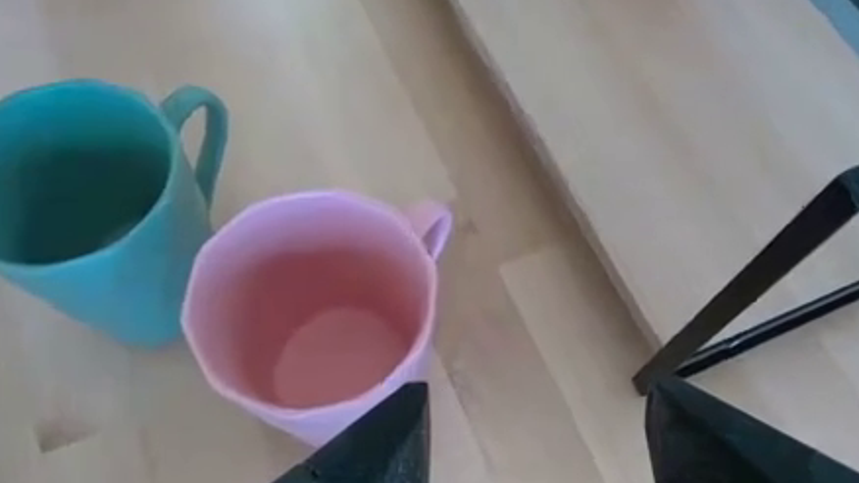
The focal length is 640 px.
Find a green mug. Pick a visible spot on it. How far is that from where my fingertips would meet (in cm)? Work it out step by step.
Where the fingertips would meet: at (540, 422), depth ≈ 10.9 cm
Green mug: at (71, 199), depth ≈ 29.6 cm
Forward = object depth - fingertip depth = 29.6 - 10.9 = 18.7 cm
Right of the fingertips ≈ -20.0 cm
Down from the fingertips ≈ -7.1 cm
Distance = √(forward² + right² + down²) = √(18.7² + (-20.0)² + (-7.1)²) = 28.3 cm
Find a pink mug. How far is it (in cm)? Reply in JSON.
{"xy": [310, 287], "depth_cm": 29.5}
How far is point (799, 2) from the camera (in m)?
0.377
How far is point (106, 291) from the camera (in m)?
0.252
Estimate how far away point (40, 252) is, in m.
0.286
